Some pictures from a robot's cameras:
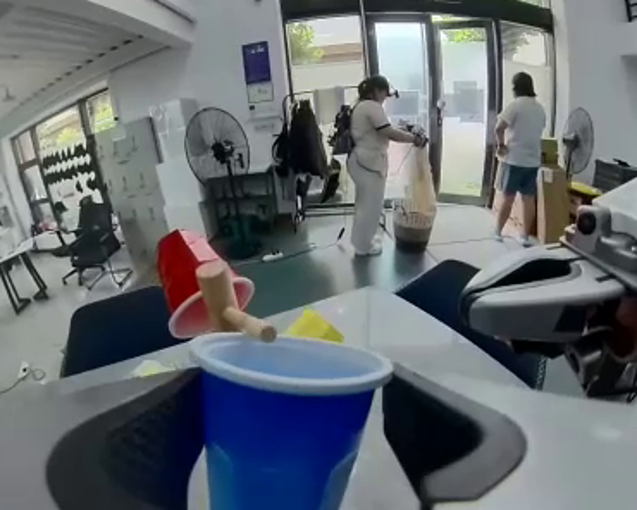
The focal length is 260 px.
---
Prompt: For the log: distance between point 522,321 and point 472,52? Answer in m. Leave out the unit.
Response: 3.95

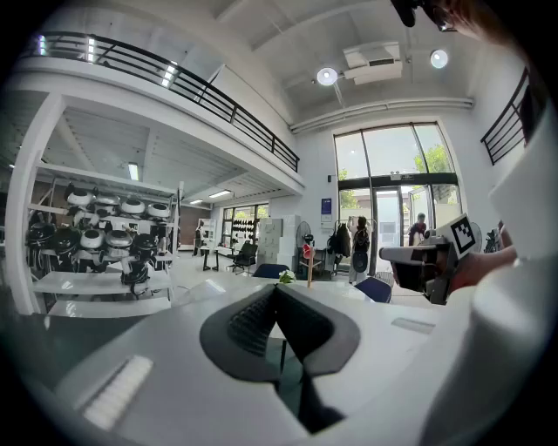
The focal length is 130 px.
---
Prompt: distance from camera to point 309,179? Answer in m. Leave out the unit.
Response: 4.11

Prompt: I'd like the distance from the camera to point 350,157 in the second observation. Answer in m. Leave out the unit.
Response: 3.62

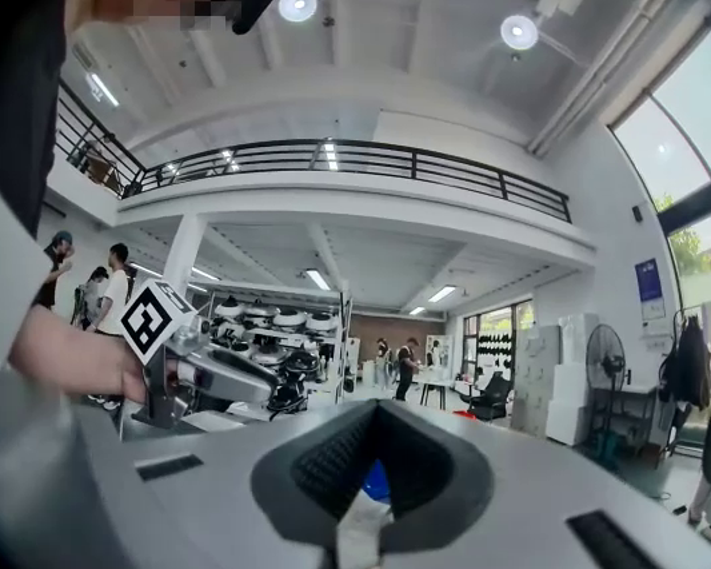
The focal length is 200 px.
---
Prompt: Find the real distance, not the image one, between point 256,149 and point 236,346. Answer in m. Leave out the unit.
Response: 2.84

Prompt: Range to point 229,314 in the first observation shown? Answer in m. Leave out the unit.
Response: 0.16

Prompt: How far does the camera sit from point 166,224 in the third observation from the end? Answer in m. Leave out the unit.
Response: 2.91

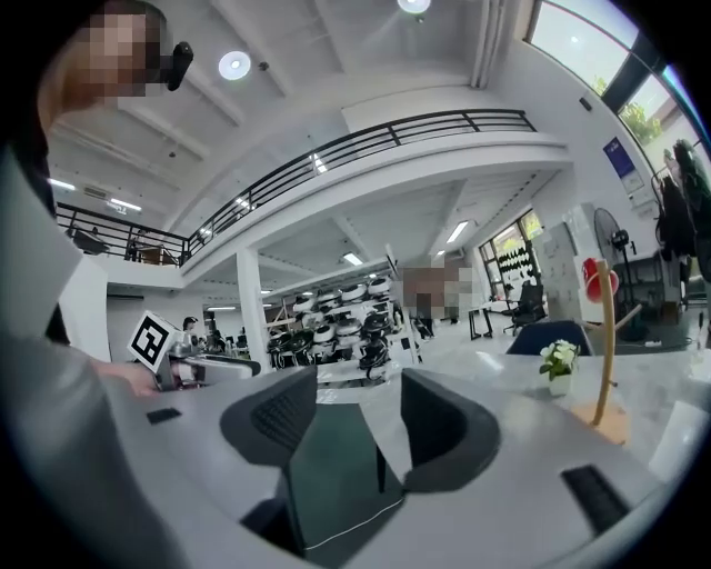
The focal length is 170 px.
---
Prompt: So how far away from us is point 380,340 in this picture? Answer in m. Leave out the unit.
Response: 1.70

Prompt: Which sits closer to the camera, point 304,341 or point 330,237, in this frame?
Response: point 304,341

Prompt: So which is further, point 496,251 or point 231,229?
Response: point 496,251

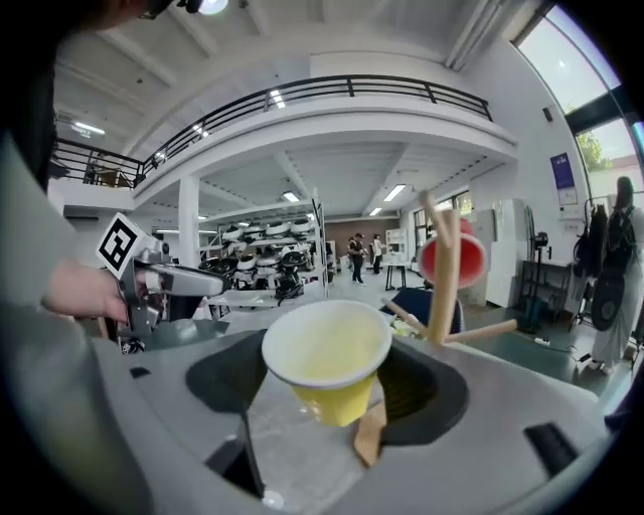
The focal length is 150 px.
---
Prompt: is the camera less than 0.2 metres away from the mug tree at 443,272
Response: Yes

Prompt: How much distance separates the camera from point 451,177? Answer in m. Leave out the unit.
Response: 2.90

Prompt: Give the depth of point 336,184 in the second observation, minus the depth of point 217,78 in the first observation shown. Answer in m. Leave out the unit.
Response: 1.09

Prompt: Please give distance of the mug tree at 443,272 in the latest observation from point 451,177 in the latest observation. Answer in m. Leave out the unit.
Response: 4.66

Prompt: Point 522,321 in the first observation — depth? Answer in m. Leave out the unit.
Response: 0.13

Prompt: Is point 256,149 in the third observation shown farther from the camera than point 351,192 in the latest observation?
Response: No

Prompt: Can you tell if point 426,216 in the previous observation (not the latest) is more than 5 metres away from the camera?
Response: No

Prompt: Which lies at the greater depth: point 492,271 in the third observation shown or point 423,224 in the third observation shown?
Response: point 492,271 in the third observation shown

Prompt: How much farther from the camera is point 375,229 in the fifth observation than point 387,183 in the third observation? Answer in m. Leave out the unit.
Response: 3.71

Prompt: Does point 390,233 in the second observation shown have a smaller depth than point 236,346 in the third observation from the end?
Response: No

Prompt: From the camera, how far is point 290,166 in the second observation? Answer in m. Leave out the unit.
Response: 4.03

